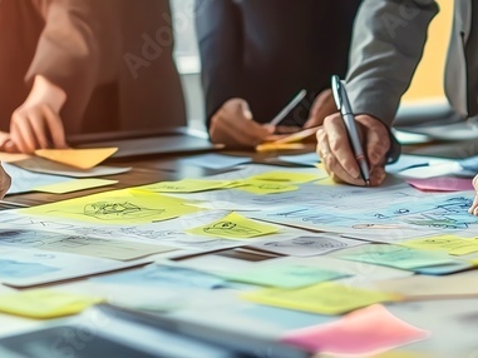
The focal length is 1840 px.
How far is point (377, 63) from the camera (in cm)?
201.3
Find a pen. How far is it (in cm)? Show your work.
Position in the image: (350, 127)
Edges: (335, 75), (368, 184)
Apparent size = √((368 − 335)² + (184 − 75)²) = 114 px
True size ≈ 11.4 cm
Distance from the camera = focal length × true size ÷ apparent size = 1840 × 11.4 ÷ 114 = 184.0 cm
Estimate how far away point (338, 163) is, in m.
1.792
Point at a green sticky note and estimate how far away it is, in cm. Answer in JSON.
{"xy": [37, 303], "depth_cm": 122.9}
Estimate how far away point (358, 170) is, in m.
1.773
